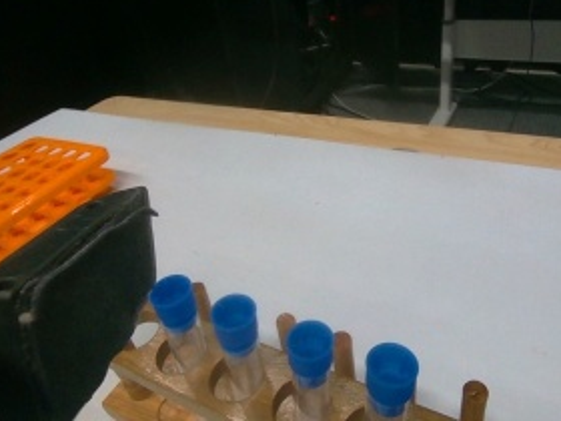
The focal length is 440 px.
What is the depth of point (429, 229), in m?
0.363
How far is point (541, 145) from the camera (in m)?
0.483
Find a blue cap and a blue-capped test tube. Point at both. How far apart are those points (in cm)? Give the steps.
Blue cap: pixel (233, 311), depth ≈ 15.8 cm
Blue-capped test tube: pixel (309, 335), depth ≈ 14.9 cm
Difference across the image ≈ 2.8 cm
Depth difference = 15.8 − 14.9 = 0.9 cm
Straight-line distance = √(difference across the image² + depth difference²) = √(2.8² + 0.9²) = 2.9 cm
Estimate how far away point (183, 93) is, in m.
1.797
